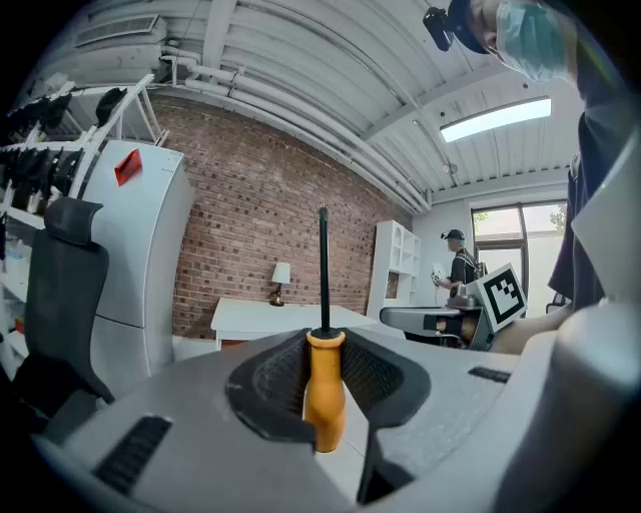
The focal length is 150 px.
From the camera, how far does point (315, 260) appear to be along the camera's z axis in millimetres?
1650

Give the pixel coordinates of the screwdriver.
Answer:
(324, 396)

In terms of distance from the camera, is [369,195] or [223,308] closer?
[223,308]

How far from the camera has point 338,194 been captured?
6.126 feet

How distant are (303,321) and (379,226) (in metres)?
1.726

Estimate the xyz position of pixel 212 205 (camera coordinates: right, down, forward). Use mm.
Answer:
(-943, -411, 1098)

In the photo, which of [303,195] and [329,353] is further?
[303,195]

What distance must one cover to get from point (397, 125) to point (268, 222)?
182.2 cm

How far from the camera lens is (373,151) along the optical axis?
158.8 cm

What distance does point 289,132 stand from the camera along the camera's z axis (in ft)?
4.873

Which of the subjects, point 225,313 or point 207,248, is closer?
point 225,313

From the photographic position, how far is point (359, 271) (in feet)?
6.635

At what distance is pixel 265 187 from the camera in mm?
1361

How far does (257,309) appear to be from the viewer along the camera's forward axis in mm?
1067

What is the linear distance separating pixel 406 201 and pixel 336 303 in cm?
225.4

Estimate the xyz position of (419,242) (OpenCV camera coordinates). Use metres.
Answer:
(1.761, -0.200, 2.506)

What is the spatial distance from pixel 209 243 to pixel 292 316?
90.2 cm

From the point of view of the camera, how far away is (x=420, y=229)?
9.186ft
